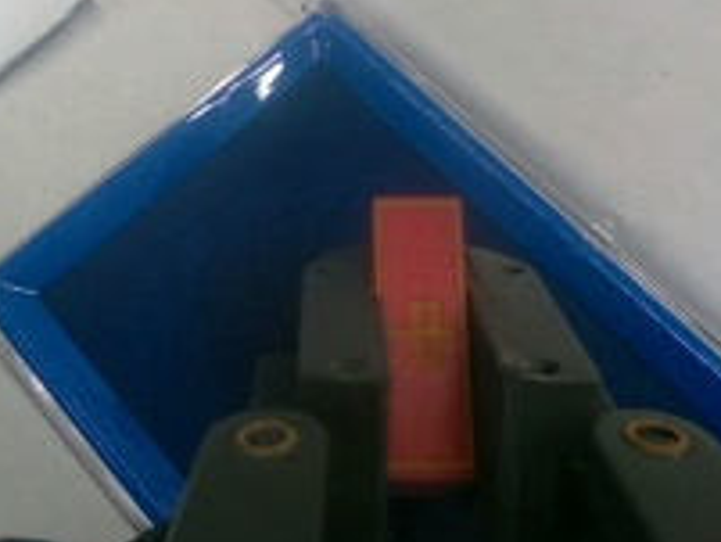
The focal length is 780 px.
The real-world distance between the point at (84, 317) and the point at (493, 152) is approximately 0.075 m.
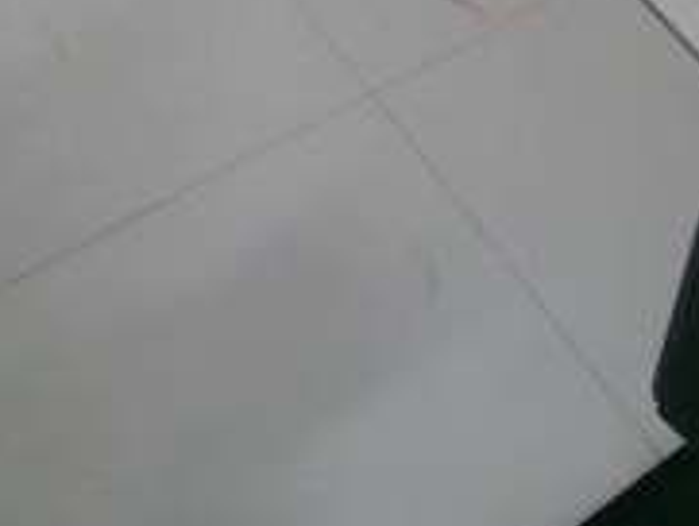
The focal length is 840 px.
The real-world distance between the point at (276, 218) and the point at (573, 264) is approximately 0.071 m.
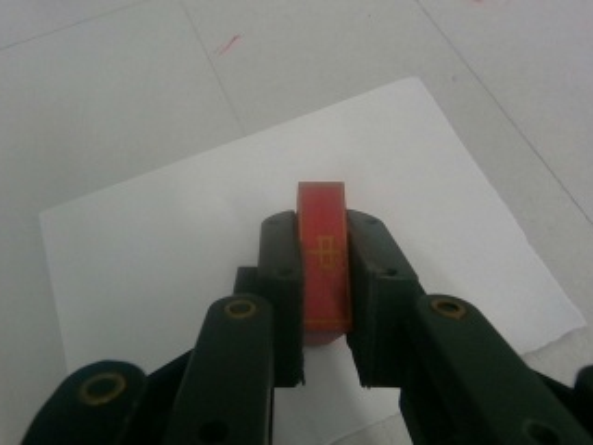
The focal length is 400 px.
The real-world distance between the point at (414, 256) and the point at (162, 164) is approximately 0.093 m.
